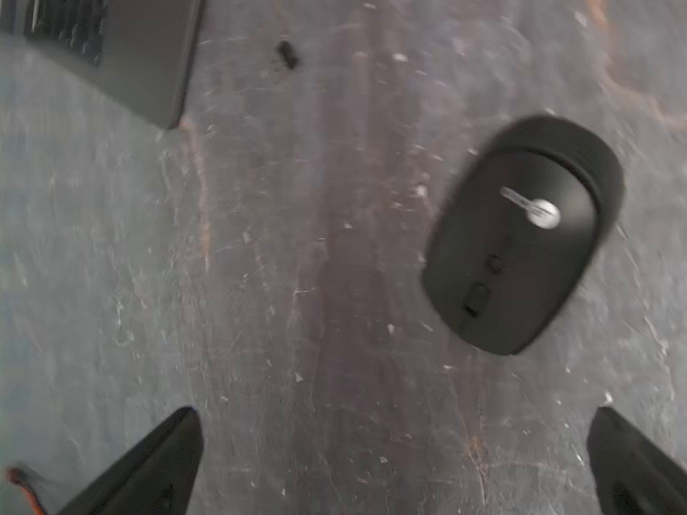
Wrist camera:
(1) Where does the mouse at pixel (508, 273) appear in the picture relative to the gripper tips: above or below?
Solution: Above.
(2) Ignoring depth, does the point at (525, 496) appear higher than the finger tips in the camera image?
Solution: No.
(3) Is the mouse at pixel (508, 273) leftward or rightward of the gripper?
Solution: Right.
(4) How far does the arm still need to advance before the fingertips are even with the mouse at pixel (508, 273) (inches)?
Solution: 2.8 inches.
